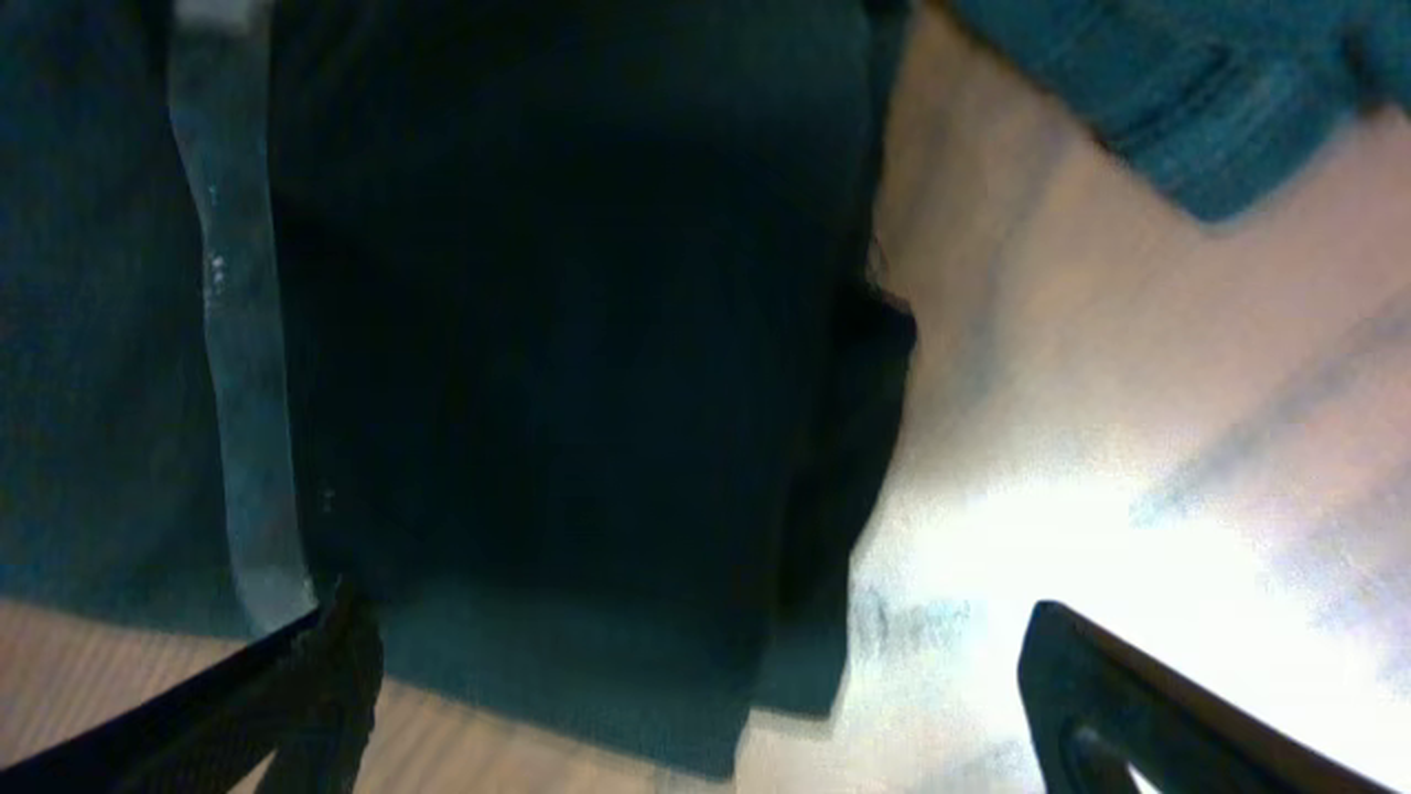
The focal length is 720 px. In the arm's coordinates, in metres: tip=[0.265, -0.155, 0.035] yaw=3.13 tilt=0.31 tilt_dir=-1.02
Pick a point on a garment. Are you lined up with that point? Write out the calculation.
Garment: pixel (614, 197)
Spot straight below the gripper: (741, 529)
Error right in the picture ≈ -0.023 m
Error up in the picture ≈ 0.064 m
Picture right, in the arm's axes = (cos(yaw), sin(yaw)) = (cos(3.13), sin(3.13)) = (-1.000, 0.012)
Picture up, in the arm's axes = (-sin(yaw), cos(yaw)) = (-0.012, -1.000)
Move = error right * picture right + error up * picture up = -0.023 * (-1.000, 0.012) + 0.064 * (-0.012, -1.000) = (0.022, -0.064) m
Target = tip + move = (0.265, -0.155) + (0.022, -0.064) = (0.287, -0.219) m
Length of the move = sqrt(0.022^2 + (-0.064)^2) = 0.068 m
Lined up (within 0.02 m)? 0.068 >= 0.02, so no
